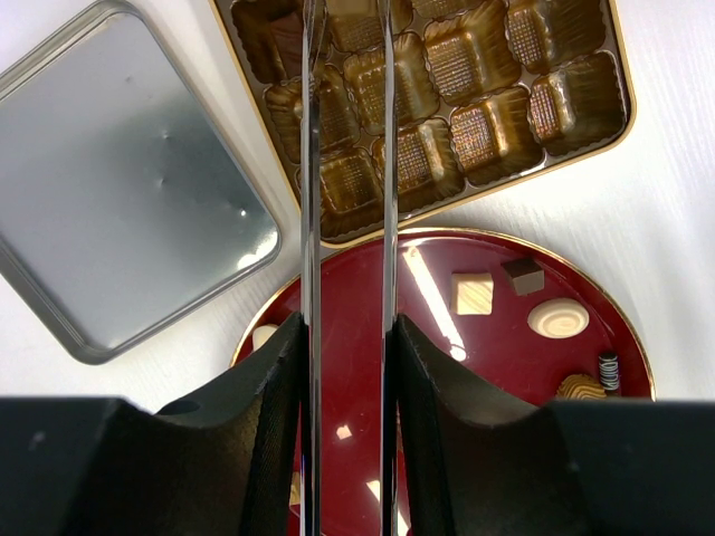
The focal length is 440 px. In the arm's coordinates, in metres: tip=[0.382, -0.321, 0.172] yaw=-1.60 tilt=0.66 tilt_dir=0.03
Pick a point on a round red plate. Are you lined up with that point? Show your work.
Round red plate: pixel (495, 345)
Where the gripper would land if lowered straight down: (359, 250)
Gap right in the image ≈ 0.097 m
Gap up in the image ≈ -0.069 m
Image right, in the arm's axes = (cos(yaw), sin(yaw)) = (cos(-1.60), sin(-1.60)) = (-0.029, -1.000)
Image up, in the arm's axes = (-sin(yaw), cos(yaw)) = (1.000, -0.029)
Move = gap right × image right + gap up × image up = 0.097 × (-0.029, -1.000) + (-0.069) × (1.000, -0.029) = (-0.072, -0.095) m
New position = tip + move = (0.382, -0.321) + (-0.072, -0.095) = (0.310, -0.416) m
Length of the move = √((-0.072)² + (-0.095)²) = 0.119 m
Lined up (within 0.02 m)? 0.119 ≥ 0.02, so no
